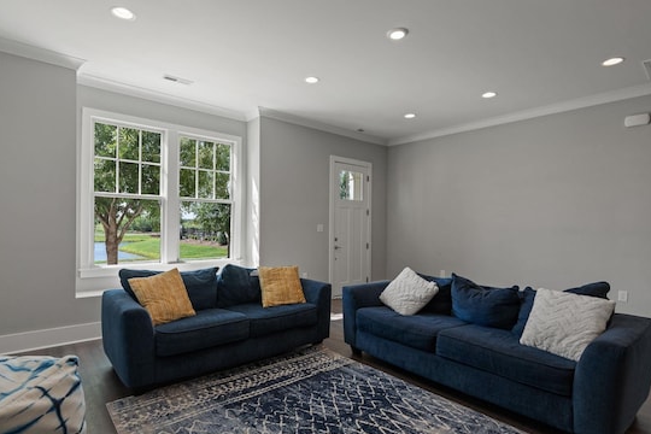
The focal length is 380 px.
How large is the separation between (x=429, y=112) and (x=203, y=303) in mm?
3949

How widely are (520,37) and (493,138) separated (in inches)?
101

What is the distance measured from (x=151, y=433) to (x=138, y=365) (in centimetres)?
56

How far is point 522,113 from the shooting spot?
533 centimetres

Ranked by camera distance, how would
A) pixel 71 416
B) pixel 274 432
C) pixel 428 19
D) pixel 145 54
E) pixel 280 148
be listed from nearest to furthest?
1. pixel 71 416
2. pixel 274 432
3. pixel 428 19
4. pixel 145 54
5. pixel 280 148

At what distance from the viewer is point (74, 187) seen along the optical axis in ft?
12.0

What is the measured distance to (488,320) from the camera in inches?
118

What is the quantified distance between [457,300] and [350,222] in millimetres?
3297

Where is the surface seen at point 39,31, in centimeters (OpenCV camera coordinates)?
(-243, -157, 311)

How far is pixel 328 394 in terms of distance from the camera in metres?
2.68

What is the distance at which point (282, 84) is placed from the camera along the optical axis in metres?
4.32

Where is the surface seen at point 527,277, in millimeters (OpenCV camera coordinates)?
(2763, 845, 5299)

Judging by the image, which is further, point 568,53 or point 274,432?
point 568,53

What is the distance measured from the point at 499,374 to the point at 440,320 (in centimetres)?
72

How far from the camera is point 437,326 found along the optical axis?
298cm

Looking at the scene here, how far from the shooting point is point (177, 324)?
2830 millimetres

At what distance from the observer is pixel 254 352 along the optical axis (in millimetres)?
3190

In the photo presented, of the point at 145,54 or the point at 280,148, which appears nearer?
the point at 145,54

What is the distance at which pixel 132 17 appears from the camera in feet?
9.49

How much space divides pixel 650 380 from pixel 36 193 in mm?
5089

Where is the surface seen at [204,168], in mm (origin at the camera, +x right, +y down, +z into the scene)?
(-1663, -662, 5075)

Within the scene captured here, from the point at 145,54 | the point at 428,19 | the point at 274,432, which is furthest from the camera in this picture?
the point at 145,54

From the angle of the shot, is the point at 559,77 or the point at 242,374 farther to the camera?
the point at 559,77
